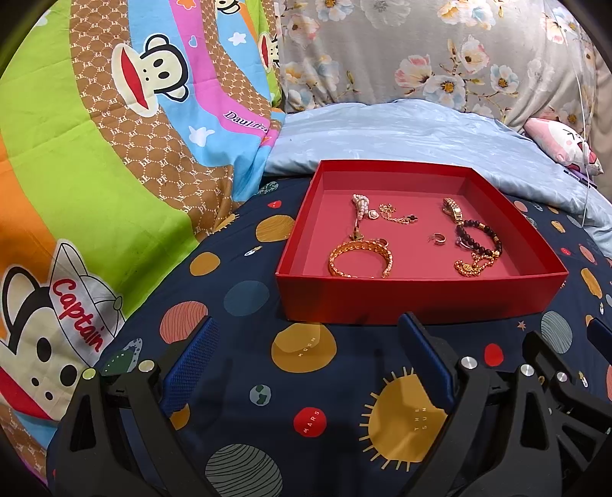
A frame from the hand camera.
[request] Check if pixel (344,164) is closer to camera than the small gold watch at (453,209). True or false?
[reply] false
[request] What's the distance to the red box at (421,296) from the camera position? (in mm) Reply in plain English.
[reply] From where the picture was taken, the red box at (421,296) is about 134 millimeters away.
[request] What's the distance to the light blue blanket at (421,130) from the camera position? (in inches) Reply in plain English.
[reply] The range from the camera to the light blue blanket at (421,130) is 22.4 inches.
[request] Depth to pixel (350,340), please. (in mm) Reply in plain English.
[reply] Along the camera's viewing axis, pixel (350,340) is 155 millimeters out.
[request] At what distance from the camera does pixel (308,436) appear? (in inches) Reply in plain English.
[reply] From the lens, pixel (308,436) is about 4.1 inches away.
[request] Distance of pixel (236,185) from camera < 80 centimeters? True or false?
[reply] true
